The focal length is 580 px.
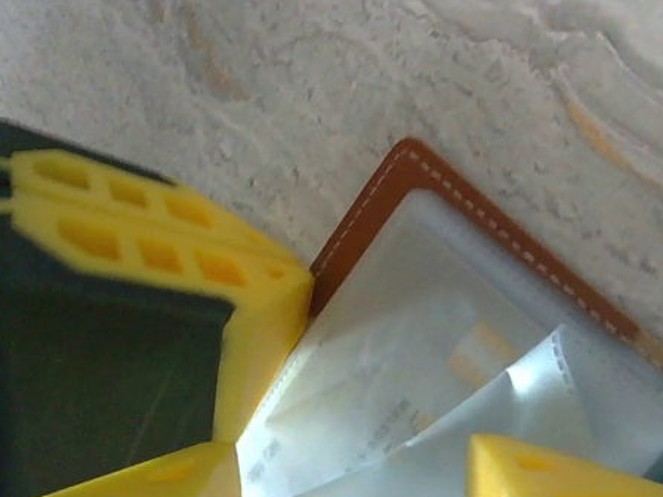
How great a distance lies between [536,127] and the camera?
10.6 cm

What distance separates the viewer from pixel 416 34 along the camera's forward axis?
119 mm

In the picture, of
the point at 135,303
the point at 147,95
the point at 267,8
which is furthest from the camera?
the point at 147,95

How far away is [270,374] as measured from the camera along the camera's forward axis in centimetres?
11.9

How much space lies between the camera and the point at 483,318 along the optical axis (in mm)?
106

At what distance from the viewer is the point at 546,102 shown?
10.5 centimetres

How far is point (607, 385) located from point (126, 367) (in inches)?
3.04

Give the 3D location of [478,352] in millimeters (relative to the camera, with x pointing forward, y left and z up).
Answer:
(107, -27, -19)

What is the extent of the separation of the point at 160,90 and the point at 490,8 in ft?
0.309

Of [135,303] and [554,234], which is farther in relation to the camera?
[554,234]

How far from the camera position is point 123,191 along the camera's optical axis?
0.114 meters

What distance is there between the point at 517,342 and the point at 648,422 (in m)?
0.024

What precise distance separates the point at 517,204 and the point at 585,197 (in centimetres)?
1.2

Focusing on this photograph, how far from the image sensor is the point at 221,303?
9.5 cm

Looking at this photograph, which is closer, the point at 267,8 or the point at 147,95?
the point at 267,8

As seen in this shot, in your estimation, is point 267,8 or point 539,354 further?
point 267,8

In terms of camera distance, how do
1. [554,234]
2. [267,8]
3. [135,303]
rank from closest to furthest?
1. [135,303]
2. [554,234]
3. [267,8]

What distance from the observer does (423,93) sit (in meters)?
0.118

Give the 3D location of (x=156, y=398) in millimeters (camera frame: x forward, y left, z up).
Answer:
(94, 28, -24)

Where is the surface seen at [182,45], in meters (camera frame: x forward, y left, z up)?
(0.157, 0.040, 0.055)

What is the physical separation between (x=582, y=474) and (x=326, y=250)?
0.073 m

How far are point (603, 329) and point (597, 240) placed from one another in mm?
16

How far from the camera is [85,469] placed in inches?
3.76
